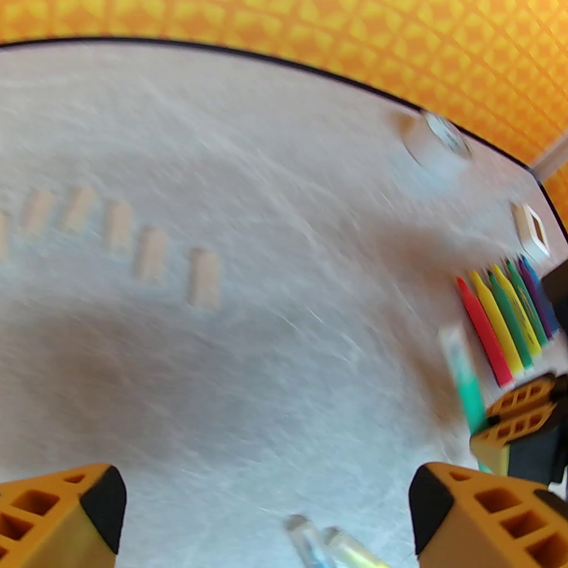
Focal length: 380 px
Where should a robot be, right or left of the tape roll, to pull it away from the side edge of the picture it's nearest?
Answer:
Left.
Turn this picture upside down. Is the tape roll then on the left or right of the translucent whitish pen cap @ x=345, y=549?
Answer:
Left.
If a depth map placed the translucent whitish pen cap @ x=345, y=549 at the distance where the tape roll really is, would the mapped distance for the translucent whitish pen cap @ x=345, y=549 be too low or too high?
Answer:
Too high.
If pixel rows were numbered from the bottom of the photo upward, which of the translucent whitish pen cap @ x=345, y=549 or the tape roll would sit on a higher-numbered row?
Answer:
The tape roll.
In a Cartesian frame with y pointing up over the image, would subtracting the y of the tape roll from the y of the translucent whitish pen cap @ x=345, y=549 give a negative or positive number?
Answer:
Negative.
Comparing closeness to the camera, which of these claims is accurate: the tape roll is nearer or the translucent whitish pen cap @ x=345, y=549 is nearer?
Answer:
The translucent whitish pen cap is nearer.
